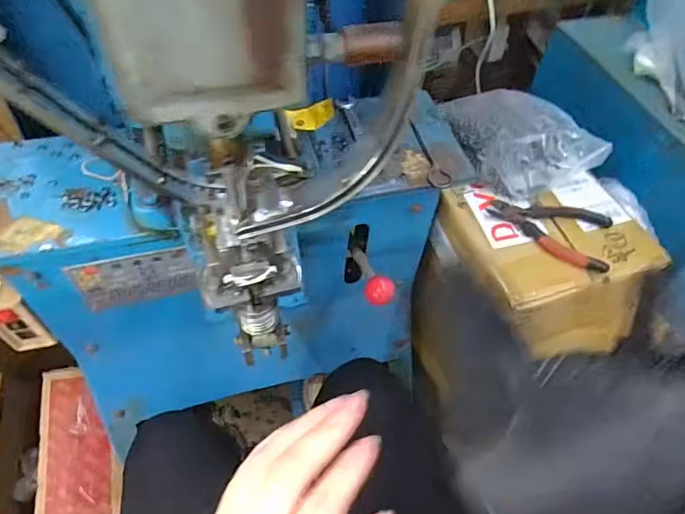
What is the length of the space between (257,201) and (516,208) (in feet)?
1.25

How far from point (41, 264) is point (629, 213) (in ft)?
2.30

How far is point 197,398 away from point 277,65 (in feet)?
2.06

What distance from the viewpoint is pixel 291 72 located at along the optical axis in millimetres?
236

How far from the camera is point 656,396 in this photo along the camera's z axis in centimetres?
23.8

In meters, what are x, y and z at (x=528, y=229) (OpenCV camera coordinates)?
(0.231, -0.034, 0.591)

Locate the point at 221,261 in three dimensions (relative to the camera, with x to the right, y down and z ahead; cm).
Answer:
(-9.9, 0.4, 39.6)

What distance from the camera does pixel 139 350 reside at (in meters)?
0.66

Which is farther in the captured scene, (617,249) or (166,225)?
(617,249)

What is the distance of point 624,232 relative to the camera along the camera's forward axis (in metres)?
0.60

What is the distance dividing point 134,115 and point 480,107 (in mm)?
551

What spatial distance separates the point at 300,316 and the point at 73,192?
0.33m

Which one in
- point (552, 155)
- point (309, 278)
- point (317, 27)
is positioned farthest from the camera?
point (309, 278)

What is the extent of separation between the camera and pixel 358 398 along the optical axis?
0.823 feet

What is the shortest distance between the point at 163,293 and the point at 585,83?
70.2 cm

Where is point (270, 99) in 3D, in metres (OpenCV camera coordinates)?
(-0.037, -0.080, 0.244)

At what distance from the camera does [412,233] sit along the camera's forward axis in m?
0.62

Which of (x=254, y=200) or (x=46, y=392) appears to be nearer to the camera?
(x=254, y=200)

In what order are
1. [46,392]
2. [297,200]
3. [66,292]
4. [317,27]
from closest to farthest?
[317,27]
[297,200]
[66,292]
[46,392]

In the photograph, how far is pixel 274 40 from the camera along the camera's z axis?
0.22 meters

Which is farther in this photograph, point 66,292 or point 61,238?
point 66,292

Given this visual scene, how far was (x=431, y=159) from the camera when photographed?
58.3 cm

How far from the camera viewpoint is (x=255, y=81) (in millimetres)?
230
